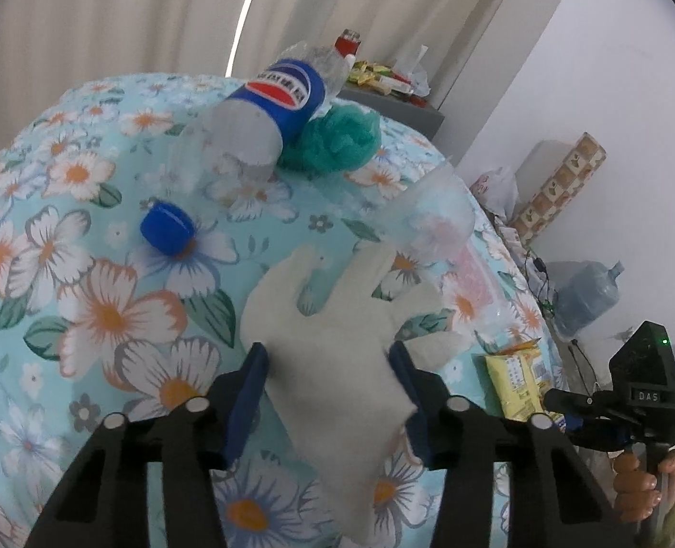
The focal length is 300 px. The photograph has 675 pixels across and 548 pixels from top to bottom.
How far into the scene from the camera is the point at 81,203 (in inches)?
5.52

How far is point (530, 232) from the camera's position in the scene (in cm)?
131.3

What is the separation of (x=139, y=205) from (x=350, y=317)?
15.5 cm

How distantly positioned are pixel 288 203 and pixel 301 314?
0.102 metres

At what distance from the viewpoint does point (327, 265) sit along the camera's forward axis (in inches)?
7.45

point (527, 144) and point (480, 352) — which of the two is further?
point (527, 144)

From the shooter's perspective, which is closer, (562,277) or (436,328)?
(436,328)

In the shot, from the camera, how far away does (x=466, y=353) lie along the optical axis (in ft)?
0.617

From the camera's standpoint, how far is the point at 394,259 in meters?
0.201

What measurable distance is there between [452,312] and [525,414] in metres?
0.099

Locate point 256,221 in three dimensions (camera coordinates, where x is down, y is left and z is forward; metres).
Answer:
(-0.036, 0.054, 0.192)

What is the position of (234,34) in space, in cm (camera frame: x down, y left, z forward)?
(-79.1, 33.2, 68.2)

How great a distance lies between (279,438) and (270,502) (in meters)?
0.032

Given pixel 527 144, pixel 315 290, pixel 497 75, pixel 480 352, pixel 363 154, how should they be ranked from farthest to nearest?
1. pixel 527 144
2. pixel 497 75
3. pixel 363 154
4. pixel 480 352
5. pixel 315 290

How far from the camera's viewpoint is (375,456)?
3.82 inches

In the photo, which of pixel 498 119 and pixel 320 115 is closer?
pixel 320 115

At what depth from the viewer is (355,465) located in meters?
0.098

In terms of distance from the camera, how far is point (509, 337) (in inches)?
9.06

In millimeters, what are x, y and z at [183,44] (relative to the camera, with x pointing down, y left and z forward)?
(-762, 499, 643)

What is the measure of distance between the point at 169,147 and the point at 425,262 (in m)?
0.238

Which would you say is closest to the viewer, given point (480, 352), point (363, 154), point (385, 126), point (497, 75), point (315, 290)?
point (315, 290)

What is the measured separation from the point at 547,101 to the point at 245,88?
5.209ft

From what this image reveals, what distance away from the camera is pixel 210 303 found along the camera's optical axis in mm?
143
